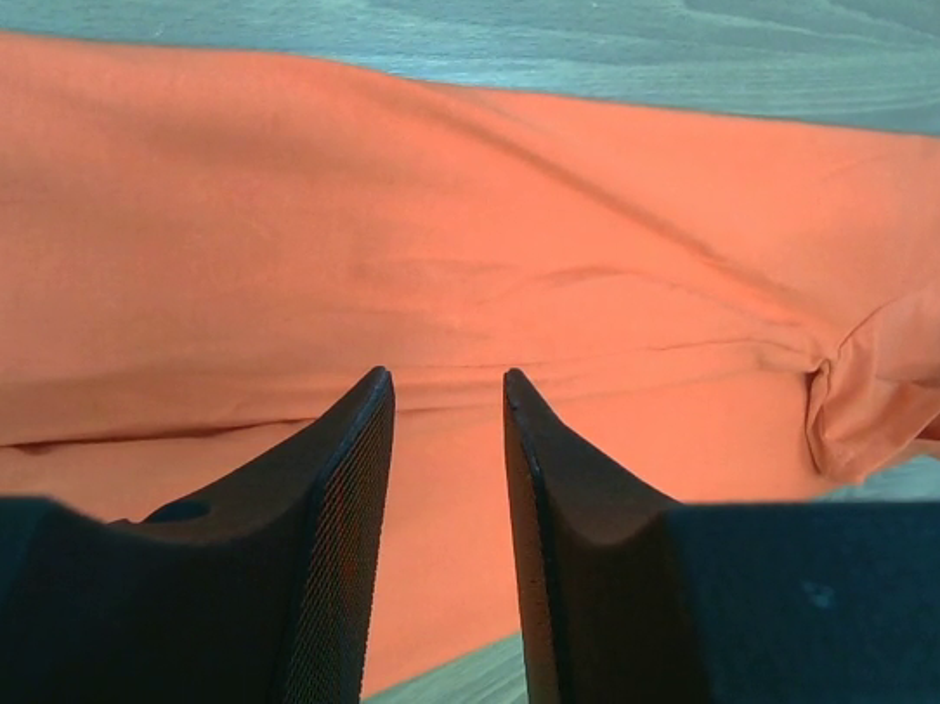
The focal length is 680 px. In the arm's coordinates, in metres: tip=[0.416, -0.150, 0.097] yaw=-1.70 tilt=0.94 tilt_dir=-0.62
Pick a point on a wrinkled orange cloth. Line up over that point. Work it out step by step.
Wrinkled orange cloth: at (174, 245)
Spot straight below the gripper: (322, 339)
Gap right in the image ≈ -0.043 m
Gap up in the image ≈ 0.031 m
Image right, in the arm's axes = (cos(yaw), sin(yaw)) = (cos(-1.70), sin(-1.70)) = (-0.129, -0.992)
Image up, in the arm's axes = (-sin(yaw), cos(yaw)) = (0.992, -0.129)
Move = gap right × image right + gap up × image up = -0.043 × (-0.129, -0.992) + 0.031 × (0.992, -0.129) = (0.036, 0.039) m
Goal = tip + move = (0.416, -0.150) + (0.036, 0.039) = (0.452, -0.111) m
Length of the move = √(0.036² + 0.039²) = 0.053 m
Already lined up (within 0.02 m)? 0.053 ≥ 0.02, so no
